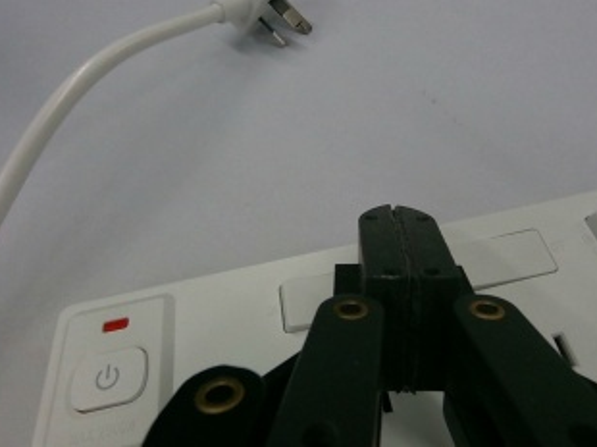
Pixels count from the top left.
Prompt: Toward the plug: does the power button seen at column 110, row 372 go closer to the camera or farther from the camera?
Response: farther

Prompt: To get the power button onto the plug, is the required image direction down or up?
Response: up

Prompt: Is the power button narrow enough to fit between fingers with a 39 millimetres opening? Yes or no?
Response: Yes.

